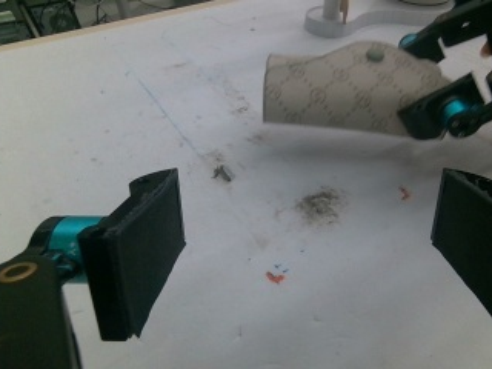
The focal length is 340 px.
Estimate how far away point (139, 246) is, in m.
0.076
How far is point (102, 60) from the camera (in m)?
0.325
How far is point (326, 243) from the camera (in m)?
0.183
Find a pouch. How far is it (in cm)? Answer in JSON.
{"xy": [345, 88], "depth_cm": 19.2}
